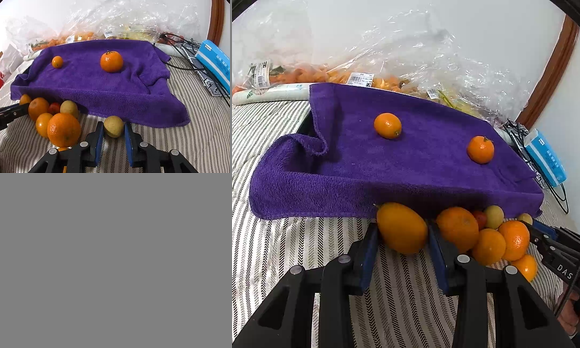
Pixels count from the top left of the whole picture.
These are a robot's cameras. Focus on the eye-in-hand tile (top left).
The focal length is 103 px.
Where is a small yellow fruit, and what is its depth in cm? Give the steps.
Position in the image: (113, 126)
Endpoints: (113, 115), (113, 137)
Apparent size = 137 - 115 = 22 px
Physical size: about 2.5 cm
Depth = focal length * physical size / apparent size = 103 * 2.5 / 22 = 11.7 cm
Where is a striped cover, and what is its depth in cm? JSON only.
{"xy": [195, 135], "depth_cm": 10.7}
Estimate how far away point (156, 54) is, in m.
0.182
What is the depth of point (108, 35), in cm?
29.2
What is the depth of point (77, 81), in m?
0.191
